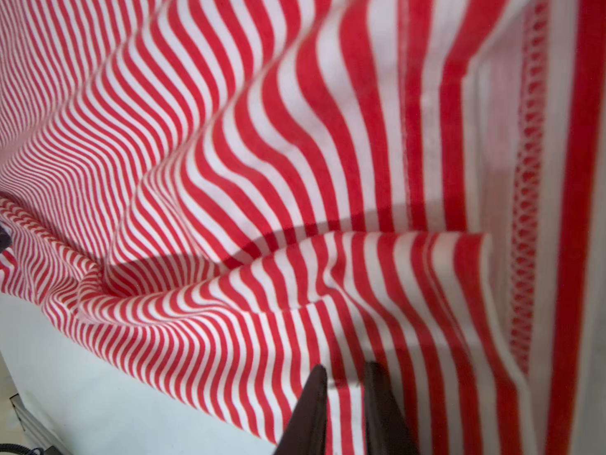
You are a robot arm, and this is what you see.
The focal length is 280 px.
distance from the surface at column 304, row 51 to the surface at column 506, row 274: 76 mm
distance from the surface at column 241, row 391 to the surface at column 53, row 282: 208 mm
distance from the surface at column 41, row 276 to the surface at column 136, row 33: 237 mm
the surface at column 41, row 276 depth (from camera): 270 mm
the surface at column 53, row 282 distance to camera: 256 mm
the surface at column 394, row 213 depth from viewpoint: 78 mm
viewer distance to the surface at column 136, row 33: 122 mm
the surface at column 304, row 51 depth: 73 mm
